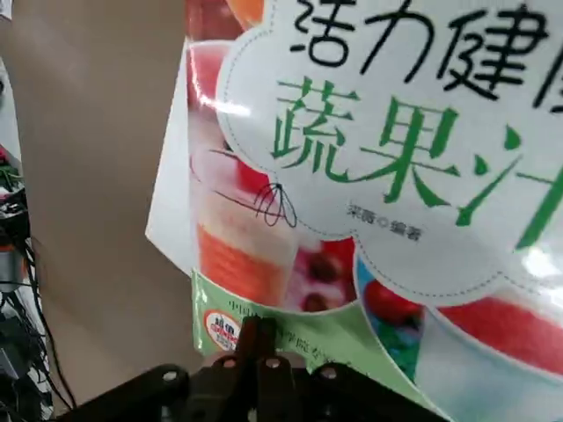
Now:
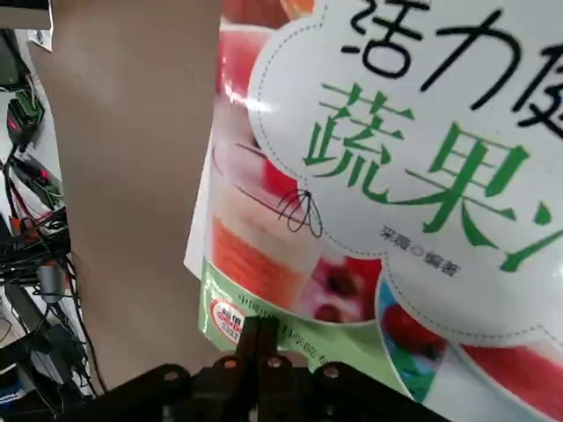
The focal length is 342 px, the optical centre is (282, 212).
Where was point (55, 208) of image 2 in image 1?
[14, 190]
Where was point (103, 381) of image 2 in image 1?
[63, 376]
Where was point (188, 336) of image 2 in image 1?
[152, 321]
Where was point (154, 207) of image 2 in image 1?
[118, 188]
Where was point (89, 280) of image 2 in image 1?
[50, 268]
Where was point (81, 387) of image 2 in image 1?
[38, 383]
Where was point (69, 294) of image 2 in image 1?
[28, 283]
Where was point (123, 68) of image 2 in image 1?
[88, 41]
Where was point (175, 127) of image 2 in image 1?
[140, 103]
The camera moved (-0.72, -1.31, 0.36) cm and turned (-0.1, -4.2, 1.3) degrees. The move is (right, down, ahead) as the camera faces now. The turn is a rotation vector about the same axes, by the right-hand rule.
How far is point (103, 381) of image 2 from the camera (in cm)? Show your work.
In image 1: (63, 376)
Lens distortion: small
Without the rotation = (63, 376) rotated by (0.1, 4.2, -1.3) degrees = (101, 373)
Parallax in y = 373 - 381 = -8 px, too small to triangulate
Depth by eye ≈ 57.0 cm
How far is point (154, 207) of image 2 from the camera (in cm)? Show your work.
In image 1: (118, 188)
Lens distortion: small
Without the rotation = (118, 188) rotated by (0.1, 4.2, -1.3) degrees = (147, 191)
Parallax in y = 191 - 207 = -16 px
Pixels from centre = 191 - 212 = -21 px
Depth = (focal length * move down - pixels from centre * move ahead) / parallax = (342 * (-1.31) - (-21) * 0.36) / (-16) = (-448.02 - (-7.56)) / (-16) = -440.46 / (-16) = 27.5 cm
